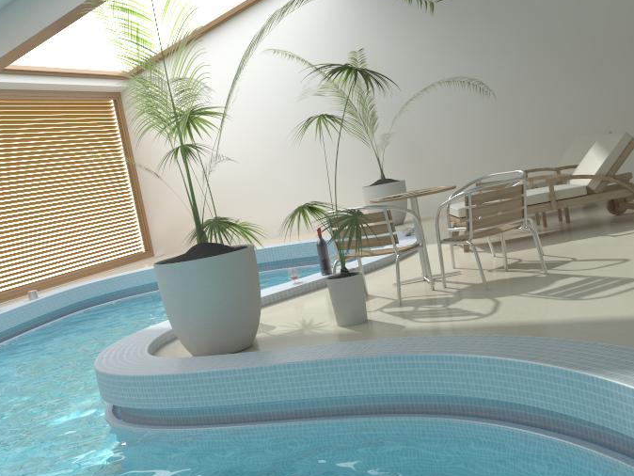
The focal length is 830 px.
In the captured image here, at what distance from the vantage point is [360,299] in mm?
5493

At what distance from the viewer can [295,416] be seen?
178 inches

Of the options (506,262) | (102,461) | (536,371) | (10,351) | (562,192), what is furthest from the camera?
(10,351)

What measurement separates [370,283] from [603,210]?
370 cm

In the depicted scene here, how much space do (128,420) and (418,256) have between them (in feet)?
13.4

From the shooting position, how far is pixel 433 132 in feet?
43.1

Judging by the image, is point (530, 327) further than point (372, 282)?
No

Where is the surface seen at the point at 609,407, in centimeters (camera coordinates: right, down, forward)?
(112, 65, 317)

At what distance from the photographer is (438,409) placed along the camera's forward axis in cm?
417

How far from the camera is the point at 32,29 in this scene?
9604mm

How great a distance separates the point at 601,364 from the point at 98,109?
1291cm

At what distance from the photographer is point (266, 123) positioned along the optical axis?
14.1 metres

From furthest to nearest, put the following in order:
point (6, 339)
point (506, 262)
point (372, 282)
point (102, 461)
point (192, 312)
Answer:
point (6, 339) → point (372, 282) → point (506, 262) → point (192, 312) → point (102, 461)

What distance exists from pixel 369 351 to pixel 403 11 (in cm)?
968

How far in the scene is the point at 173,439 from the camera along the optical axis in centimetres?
454

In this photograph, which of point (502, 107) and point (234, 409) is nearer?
point (234, 409)

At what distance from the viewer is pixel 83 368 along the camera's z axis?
7.10 metres

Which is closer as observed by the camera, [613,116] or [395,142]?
[613,116]

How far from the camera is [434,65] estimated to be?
12969mm

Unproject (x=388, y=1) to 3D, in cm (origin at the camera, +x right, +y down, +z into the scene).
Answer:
(111, -365, 1309)

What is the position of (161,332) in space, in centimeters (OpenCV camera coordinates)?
(-115, 70, 612)

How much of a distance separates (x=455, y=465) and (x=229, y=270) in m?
2.15

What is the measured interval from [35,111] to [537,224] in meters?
8.19
